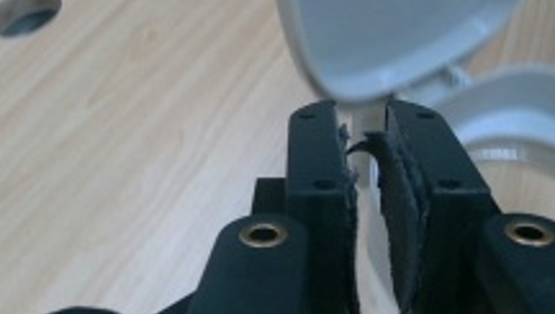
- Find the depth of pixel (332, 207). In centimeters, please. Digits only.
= 8.1
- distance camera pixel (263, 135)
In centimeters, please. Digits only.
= 29.3
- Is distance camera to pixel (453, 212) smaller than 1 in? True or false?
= False
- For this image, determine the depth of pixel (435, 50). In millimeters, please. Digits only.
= 169
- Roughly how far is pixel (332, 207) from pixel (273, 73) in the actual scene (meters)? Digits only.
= 0.245
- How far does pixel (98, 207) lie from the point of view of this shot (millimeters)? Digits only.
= 280
